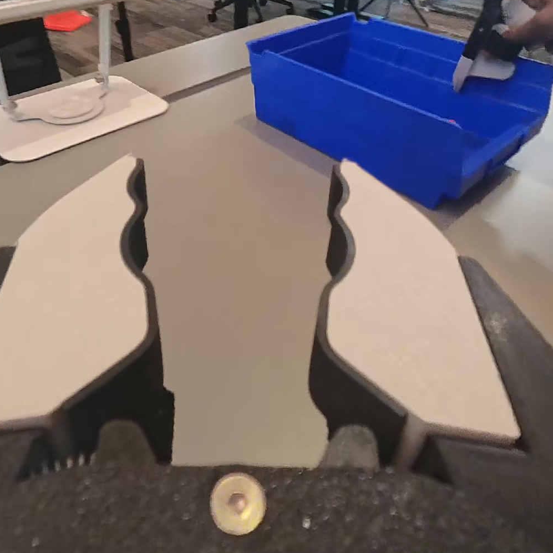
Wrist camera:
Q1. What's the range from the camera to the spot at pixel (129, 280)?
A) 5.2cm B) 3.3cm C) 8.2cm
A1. C)

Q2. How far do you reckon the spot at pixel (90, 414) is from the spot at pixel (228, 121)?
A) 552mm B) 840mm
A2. A)

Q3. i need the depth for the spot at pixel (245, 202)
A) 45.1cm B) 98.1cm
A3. A)

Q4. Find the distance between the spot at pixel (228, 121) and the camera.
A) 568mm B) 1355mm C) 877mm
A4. A)

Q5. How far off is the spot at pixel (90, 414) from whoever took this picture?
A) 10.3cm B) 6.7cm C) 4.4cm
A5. B)

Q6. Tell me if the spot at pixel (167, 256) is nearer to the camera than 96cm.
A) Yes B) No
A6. A)

